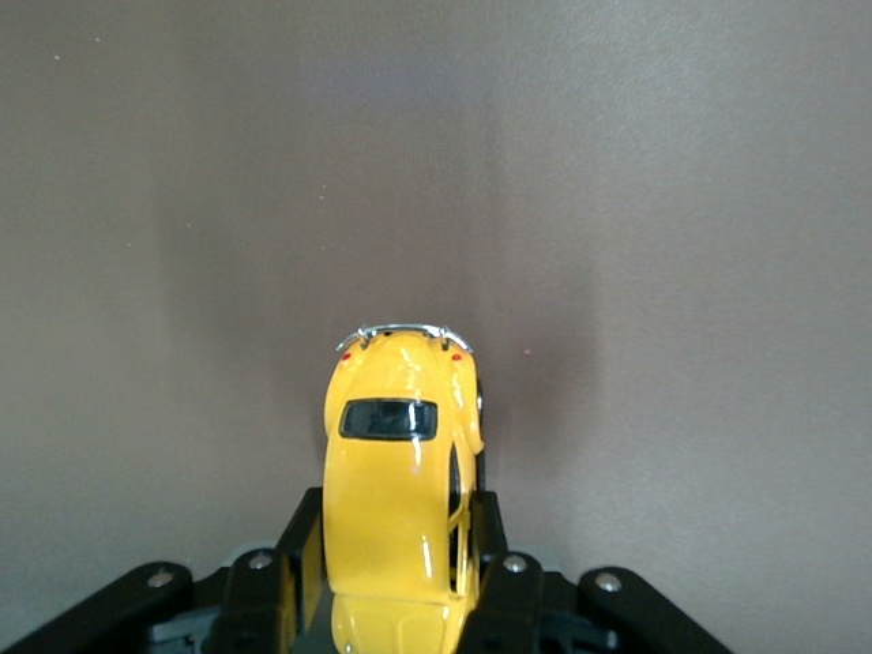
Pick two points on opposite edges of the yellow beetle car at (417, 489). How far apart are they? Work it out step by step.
Physical span ≈ 4.0 cm
Edge pixels: (323, 489), (473, 489)
Span in the image = 473 − 323 = 150 px
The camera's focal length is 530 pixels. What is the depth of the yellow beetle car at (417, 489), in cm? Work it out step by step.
Depth = focal length × physical span / span in the image = 530 × 4.0 / 150 = 14.1 cm
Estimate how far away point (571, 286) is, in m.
0.162
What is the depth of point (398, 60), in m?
0.164
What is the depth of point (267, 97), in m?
0.172
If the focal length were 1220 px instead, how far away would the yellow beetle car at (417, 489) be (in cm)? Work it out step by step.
Depth = focal length × physical span / span in the image = 1220 × 4.0 / 150 = 32.5 cm
